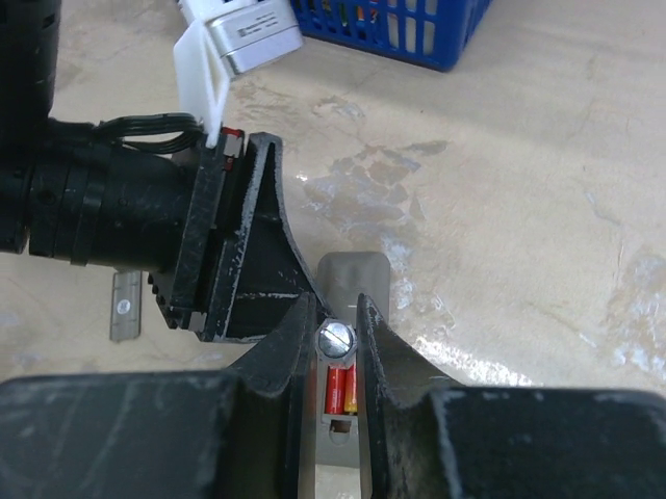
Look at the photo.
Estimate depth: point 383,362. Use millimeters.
Roughly 85 mm.
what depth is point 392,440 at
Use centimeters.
The depth is 5.2 cm.
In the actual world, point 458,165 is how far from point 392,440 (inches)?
11.1 in
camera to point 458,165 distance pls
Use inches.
Its depth is about 12.0 in.
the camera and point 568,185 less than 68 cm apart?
yes
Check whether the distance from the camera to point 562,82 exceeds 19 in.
no
